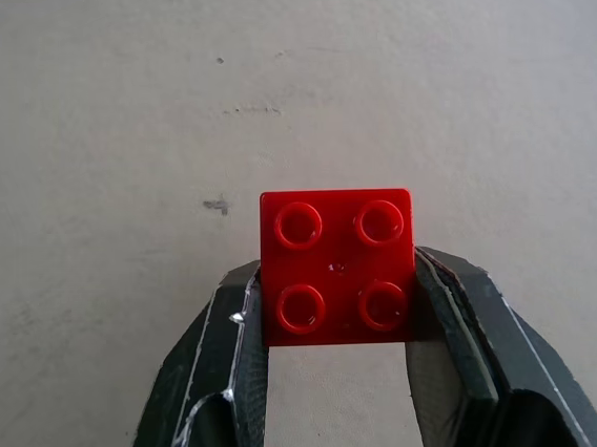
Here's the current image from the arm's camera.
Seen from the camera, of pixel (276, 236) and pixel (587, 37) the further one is pixel (587, 37).
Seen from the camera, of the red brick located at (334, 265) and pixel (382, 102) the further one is pixel (382, 102).
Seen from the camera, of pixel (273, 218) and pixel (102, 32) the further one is pixel (102, 32).
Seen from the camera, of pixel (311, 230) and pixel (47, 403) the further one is pixel (47, 403).
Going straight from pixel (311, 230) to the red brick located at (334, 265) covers 0.8cm.
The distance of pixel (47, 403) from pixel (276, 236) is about 9.3cm.
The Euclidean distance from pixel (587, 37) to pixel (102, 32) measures 18.4cm.
